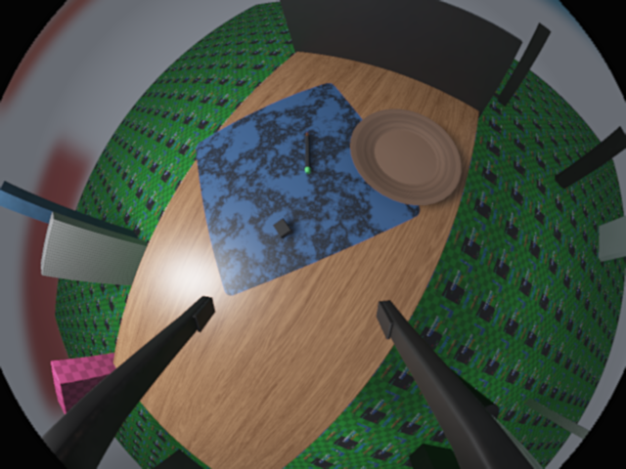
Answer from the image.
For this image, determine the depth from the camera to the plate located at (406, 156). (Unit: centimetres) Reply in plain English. The estimated depth of the plate located at (406, 156) from the camera is 39.1 cm.
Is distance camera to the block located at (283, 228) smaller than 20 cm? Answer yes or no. No.
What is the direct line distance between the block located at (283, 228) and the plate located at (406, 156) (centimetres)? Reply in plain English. In the real scene, the block located at (283, 228) and the plate located at (406, 156) are separated by 29.2 cm, point to point.
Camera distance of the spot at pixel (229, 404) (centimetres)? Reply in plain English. Along the camera's viewing axis, the spot at pixel (229, 404) is 33.6 cm out.
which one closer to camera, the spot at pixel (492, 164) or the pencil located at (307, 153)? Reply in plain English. In this photo, of the spot at pixel (492, 164) and the pencil located at (307, 153), the one closer to the camera is the pencil located at (307, 153).
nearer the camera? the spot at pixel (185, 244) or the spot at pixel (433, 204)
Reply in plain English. Between the spot at pixel (433, 204) and the spot at pixel (185, 244), the nearer to the camera turns out to be the spot at pixel (433, 204).
